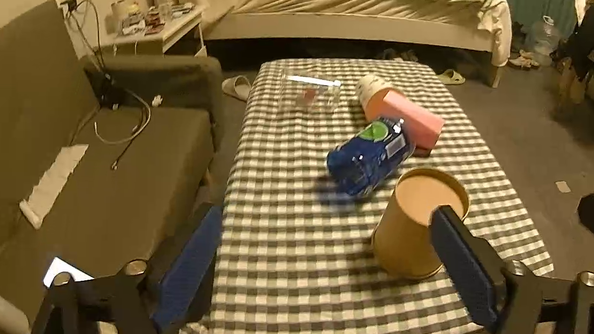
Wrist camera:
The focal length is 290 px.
> Would the brown paper cup near (x=400, y=239) survive a crop that discards the left half of the image?
yes
> If objects in the photo were listed from top to bottom, which of the bottle near (x=358, y=164) or the brown paper cup near (x=400, y=239) would come earlier?
the bottle
> With a dark bar growing down from the image's top, would the brown paper cup near (x=400, y=239) stay uncovered longer than the bottle near (x=358, y=164)?
yes
